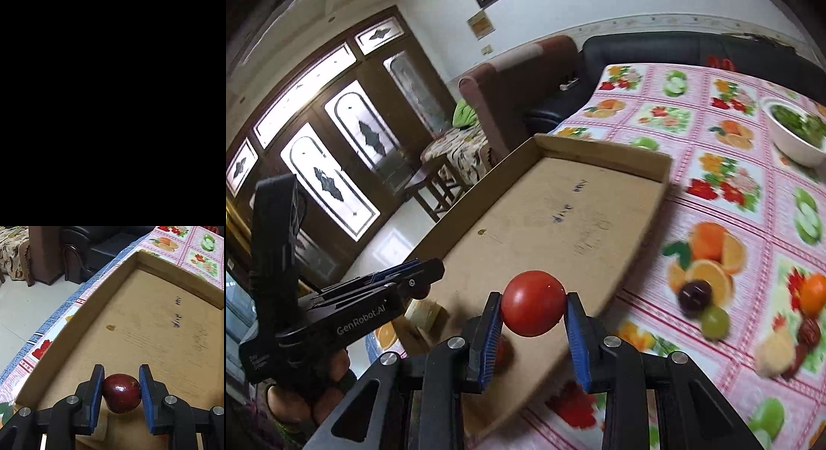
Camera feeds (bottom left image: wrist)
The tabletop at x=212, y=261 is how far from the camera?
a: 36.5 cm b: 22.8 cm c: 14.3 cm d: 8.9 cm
a: 36.5 cm

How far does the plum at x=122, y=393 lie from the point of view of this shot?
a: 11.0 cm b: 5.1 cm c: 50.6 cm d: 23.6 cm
a: 11.0 cm

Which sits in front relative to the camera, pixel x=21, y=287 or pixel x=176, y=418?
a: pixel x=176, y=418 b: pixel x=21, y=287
a: pixel x=176, y=418

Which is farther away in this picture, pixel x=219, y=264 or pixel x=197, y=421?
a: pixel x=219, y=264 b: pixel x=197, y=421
a: pixel x=219, y=264

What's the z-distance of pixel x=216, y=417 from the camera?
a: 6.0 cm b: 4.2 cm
a: 6.0 cm

